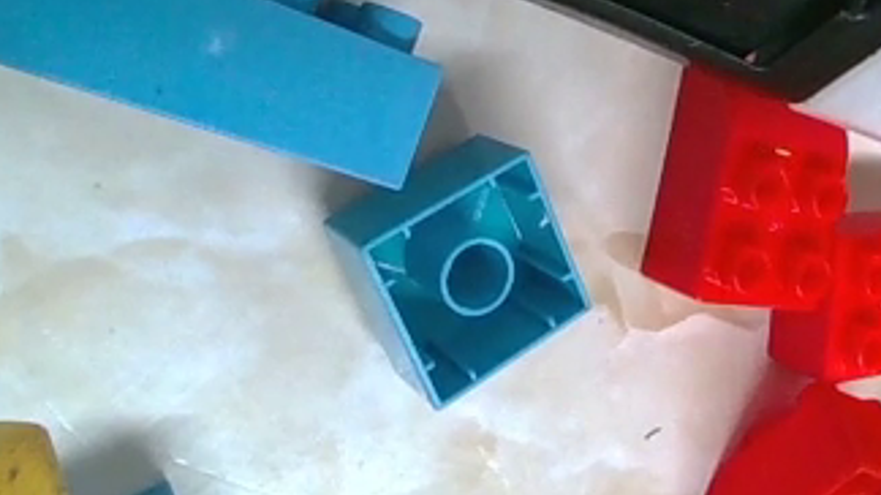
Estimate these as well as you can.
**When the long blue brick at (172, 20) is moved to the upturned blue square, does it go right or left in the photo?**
right

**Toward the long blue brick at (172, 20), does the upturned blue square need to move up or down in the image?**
up

